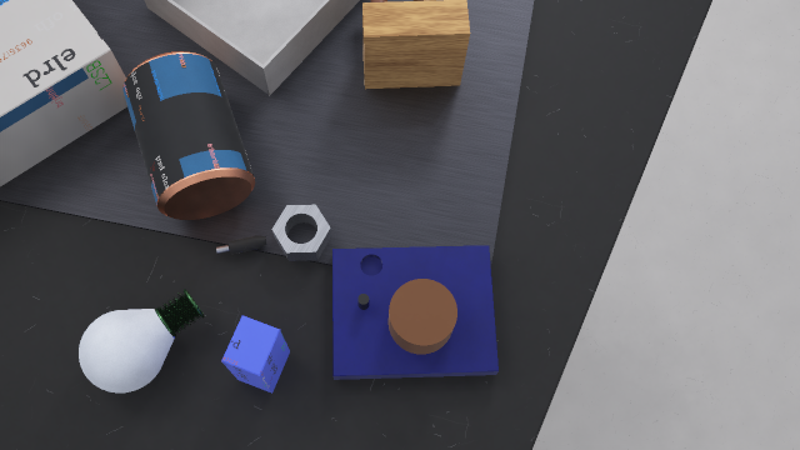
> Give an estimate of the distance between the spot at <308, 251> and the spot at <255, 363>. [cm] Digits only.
10.9
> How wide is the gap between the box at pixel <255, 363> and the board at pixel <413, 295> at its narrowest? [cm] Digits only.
3.3
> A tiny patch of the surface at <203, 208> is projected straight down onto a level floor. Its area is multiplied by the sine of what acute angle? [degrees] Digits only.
0
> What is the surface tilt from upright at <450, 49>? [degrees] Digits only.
0
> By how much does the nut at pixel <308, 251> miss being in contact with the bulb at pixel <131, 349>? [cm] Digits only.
7.5
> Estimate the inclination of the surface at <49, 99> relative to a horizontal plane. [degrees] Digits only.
90
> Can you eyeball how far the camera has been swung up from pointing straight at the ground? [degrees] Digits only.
20
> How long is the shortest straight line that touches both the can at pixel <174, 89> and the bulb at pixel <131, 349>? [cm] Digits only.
5.8
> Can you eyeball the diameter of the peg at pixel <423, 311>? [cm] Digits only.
4.8
